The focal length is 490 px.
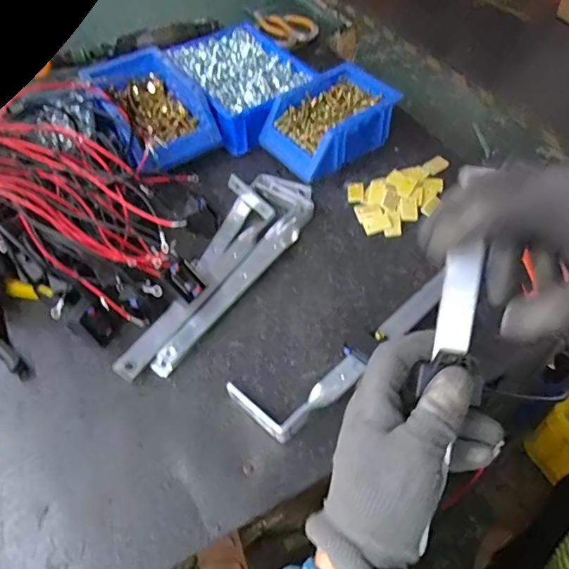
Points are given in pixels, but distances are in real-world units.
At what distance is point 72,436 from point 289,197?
0.34 meters

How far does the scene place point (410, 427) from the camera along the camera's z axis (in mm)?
278

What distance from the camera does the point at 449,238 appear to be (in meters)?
0.27

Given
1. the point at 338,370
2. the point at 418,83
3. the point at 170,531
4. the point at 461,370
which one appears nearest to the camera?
the point at 461,370

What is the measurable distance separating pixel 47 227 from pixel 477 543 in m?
1.08

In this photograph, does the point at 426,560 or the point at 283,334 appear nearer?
the point at 283,334

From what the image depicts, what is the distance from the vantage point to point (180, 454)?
16.42 inches

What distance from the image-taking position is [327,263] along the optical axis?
0.54m

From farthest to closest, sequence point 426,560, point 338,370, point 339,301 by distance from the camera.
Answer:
point 426,560, point 339,301, point 338,370

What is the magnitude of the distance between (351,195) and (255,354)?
24.5 centimetres

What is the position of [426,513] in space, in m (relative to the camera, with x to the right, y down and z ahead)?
(0.075, 0.120, 0.258)

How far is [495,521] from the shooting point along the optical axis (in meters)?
1.09

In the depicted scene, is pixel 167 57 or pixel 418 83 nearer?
pixel 167 57

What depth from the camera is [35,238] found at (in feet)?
1.51

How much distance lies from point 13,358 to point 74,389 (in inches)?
2.71

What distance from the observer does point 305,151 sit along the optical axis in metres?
0.59

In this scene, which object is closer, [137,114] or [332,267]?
[332,267]

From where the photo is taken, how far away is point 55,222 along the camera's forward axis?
488 mm

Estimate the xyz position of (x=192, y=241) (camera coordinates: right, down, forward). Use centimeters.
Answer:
(-10.5, -4.9, 56.0)

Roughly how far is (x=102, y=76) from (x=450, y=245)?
22.38 inches

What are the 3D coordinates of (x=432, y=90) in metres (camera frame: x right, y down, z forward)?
(0.669, -0.876, 2.211)

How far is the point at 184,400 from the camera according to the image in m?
0.45

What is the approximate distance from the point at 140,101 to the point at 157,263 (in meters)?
0.28
